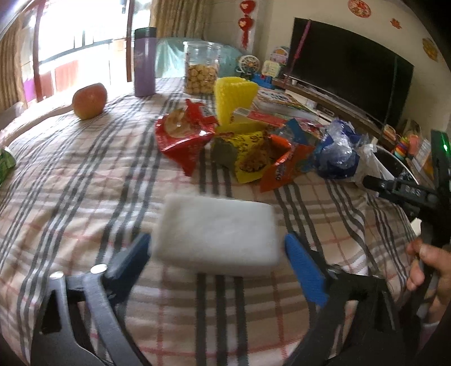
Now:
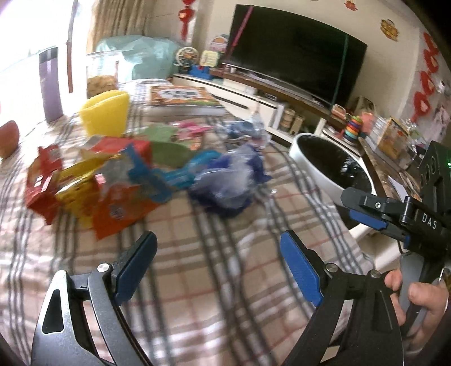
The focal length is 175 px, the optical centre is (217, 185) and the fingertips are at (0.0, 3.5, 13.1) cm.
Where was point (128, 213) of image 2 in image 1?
[287, 174]
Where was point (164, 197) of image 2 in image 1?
[306, 168]
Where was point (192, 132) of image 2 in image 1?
[311, 126]
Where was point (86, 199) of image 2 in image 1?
[252, 154]
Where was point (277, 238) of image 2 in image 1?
[375, 210]
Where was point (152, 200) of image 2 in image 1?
[300, 167]
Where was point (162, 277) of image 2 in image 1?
[319, 224]
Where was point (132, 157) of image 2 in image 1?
[293, 130]
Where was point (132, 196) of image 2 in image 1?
[295, 159]
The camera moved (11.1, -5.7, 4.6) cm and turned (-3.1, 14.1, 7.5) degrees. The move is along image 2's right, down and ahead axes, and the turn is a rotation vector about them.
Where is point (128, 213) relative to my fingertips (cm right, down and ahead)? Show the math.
Same point in image 1: (287, 174)
Lens distortion: too large to triangulate
Depth ≈ 14.6 cm
Right of the camera ≈ -8.2 cm
Down from the camera ≈ 2.6 cm
Offset = (right, down, depth) - fingertips = (-8.2, 2.6, 14.6) - (0.0, 3.5, 13.1) = (-8.2, -0.9, 1.5) cm
Between the fingers? no
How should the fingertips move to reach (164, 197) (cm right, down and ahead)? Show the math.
Same point in image 1: (306, 168)
Lens distortion: too large to triangulate
Depth ≈ 17.3 cm
Right of the camera ≈ -5.4 cm
Down from the camera ≈ 1.2 cm
Offset = (right, down, depth) - fingertips = (-5.4, 1.2, 17.3) - (0.0, 3.5, 13.1) = (-5.4, -2.3, 4.2) cm
Between the fingers? no
